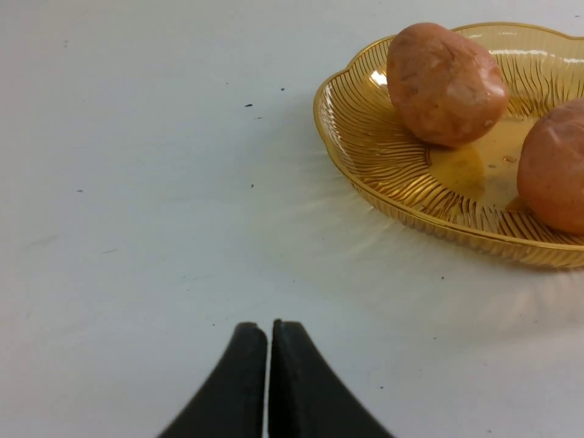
[request] Of the point at 90,129 and the point at 266,207, which lies nearer to the camera?
[reply] The point at 266,207.
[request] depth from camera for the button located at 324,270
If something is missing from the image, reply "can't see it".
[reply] can't see it
[request] What's the range from the camera to the amber plate located at 351,122? If something is missing from the image, reply "can't see it".
[reply] 36.9 centimeters.
